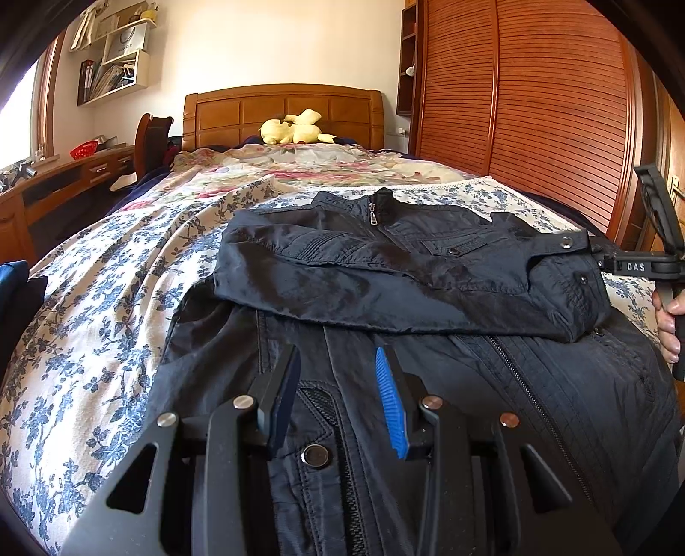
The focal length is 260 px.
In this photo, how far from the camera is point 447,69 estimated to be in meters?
1.04

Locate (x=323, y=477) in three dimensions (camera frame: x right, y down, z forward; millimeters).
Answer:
(-8, 94, 102)

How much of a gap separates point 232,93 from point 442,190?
5.188 feet

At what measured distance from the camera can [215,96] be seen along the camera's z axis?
130.6 cm

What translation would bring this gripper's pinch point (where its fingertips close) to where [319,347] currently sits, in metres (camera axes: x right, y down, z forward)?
(-0.015, 0.013, 0.064)

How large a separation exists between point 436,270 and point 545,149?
90.4cm

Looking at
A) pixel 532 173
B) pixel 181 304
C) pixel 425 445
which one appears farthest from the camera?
pixel 532 173

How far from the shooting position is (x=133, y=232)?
39.7 centimetres

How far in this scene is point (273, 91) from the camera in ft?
4.62

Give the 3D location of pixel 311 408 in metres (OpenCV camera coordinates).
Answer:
(-0.017, 0.073, 0.143)

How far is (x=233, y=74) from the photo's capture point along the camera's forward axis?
4.216ft

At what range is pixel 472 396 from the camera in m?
0.14

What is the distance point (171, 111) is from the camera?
1.28 m

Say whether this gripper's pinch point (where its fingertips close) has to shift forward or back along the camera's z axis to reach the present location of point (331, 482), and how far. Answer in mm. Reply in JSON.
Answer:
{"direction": "back", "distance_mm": 30}

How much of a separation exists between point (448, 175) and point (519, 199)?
11.48 inches

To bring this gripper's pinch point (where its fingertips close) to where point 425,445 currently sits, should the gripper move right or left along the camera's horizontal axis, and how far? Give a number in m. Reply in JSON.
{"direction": "right", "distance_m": 0.024}

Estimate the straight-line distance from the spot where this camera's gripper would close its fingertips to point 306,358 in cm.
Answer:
6.0

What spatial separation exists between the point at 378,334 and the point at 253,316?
10.7 cm

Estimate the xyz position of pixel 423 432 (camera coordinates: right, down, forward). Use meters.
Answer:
(0.025, 0.044, 0.066)

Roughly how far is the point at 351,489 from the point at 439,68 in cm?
183.3

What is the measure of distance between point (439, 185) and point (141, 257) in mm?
795

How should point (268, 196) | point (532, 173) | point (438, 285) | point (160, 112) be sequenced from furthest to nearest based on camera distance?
point (160, 112)
point (532, 173)
point (268, 196)
point (438, 285)

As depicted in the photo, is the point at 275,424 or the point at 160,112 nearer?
the point at 275,424

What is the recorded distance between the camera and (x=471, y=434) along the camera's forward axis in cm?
6.4

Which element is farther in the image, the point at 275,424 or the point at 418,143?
the point at 418,143

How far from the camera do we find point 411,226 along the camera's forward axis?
1.388 ft

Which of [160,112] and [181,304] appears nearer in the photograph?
[181,304]
